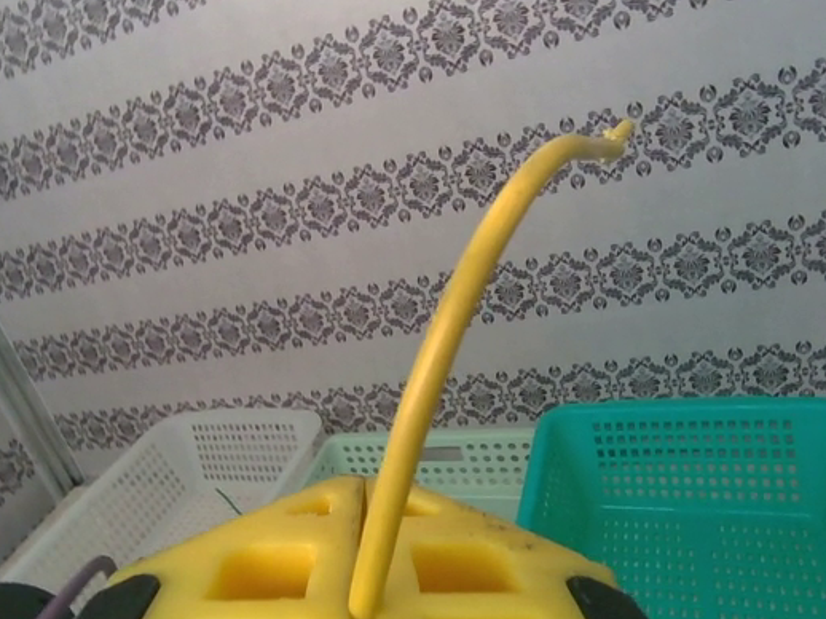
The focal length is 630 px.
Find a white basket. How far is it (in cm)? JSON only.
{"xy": [158, 495], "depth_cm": 80.3}
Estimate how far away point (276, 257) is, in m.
0.738
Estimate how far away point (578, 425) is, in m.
0.613
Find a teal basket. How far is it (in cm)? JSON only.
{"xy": [724, 511], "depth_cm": 57.1}
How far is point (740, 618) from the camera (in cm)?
48.4
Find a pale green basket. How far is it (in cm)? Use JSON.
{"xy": [477, 466], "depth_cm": 67.1}
